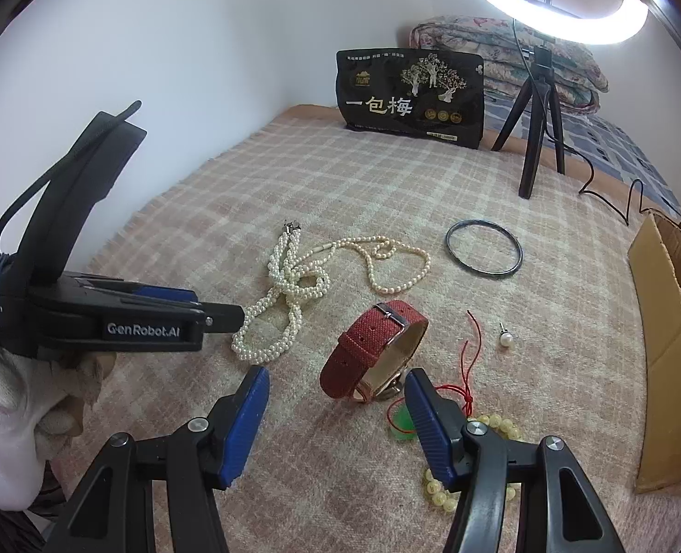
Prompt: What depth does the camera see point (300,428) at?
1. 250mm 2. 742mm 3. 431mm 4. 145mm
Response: 4

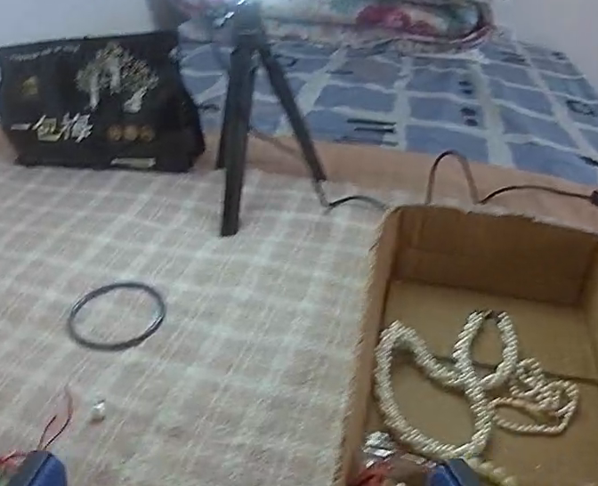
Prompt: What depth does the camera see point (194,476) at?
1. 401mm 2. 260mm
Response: 2

